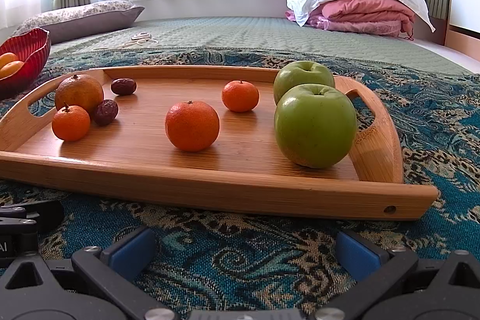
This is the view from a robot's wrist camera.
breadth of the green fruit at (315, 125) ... 55 mm
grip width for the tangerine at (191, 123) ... 40 mm
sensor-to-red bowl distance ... 477 mm
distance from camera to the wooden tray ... 155 mm
